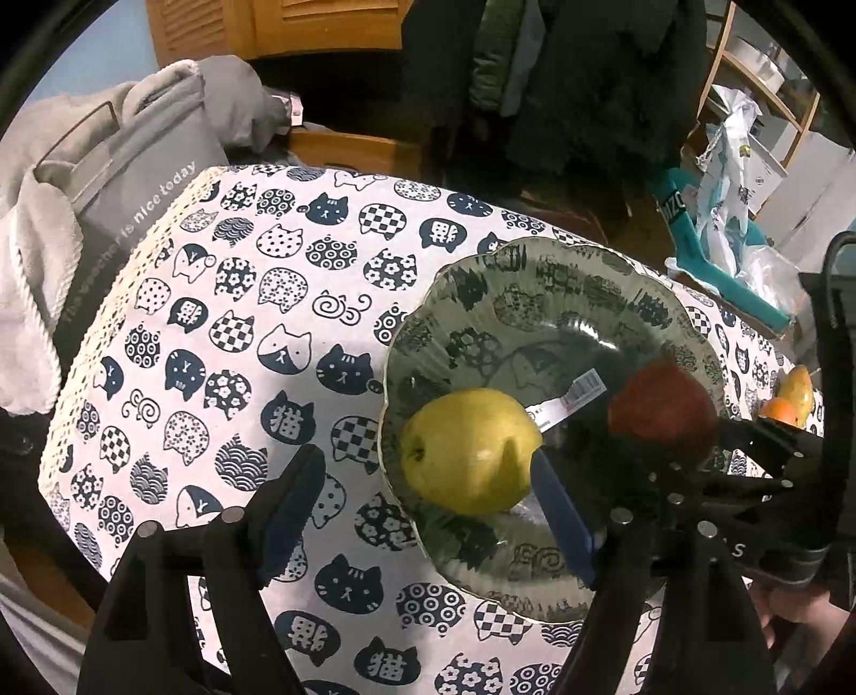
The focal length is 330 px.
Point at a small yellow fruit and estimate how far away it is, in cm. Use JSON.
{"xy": [468, 447], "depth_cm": 14.3}
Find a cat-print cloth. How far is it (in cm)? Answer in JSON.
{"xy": [251, 346], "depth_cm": 22.0}
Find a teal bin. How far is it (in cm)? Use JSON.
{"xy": [673, 182], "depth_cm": 38.2}
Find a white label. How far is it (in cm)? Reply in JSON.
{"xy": [587, 387], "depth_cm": 22.4}
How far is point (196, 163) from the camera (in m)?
0.264
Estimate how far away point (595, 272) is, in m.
0.241
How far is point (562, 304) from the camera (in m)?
0.247
